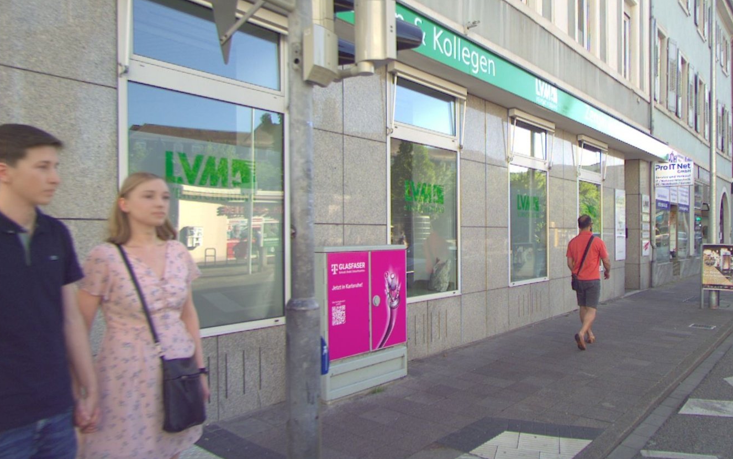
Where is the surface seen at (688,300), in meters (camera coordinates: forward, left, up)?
(10.92, -6.80, -1.44)

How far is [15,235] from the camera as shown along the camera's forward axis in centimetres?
185

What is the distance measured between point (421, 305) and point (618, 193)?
296 inches

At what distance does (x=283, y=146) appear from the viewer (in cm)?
508

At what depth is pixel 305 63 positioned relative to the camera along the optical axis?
8.23 feet

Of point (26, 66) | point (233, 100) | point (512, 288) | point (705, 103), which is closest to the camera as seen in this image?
point (26, 66)

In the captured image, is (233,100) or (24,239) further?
(233,100)

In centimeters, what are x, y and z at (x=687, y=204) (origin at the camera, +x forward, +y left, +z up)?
(1725, -1066, 80)

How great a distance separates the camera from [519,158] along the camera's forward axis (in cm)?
826

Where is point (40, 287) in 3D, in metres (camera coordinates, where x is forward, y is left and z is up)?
(1.88, 1.04, -0.18)

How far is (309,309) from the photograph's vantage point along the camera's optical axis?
16.6 feet

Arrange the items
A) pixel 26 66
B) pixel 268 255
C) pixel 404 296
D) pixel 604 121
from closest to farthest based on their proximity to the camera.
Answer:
1. pixel 26 66
2. pixel 268 255
3. pixel 404 296
4. pixel 604 121

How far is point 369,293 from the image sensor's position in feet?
17.1

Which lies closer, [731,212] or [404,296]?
[404,296]

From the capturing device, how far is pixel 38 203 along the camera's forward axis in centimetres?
189

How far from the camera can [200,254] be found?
252 centimetres

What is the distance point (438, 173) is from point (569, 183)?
366 cm

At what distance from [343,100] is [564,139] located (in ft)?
18.4

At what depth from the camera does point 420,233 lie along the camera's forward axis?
7.57m

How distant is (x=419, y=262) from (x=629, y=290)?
741cm

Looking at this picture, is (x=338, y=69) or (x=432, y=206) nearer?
(x=338, y=69)

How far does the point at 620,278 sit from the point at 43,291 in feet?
39.7

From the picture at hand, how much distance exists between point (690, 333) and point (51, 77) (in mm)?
8070
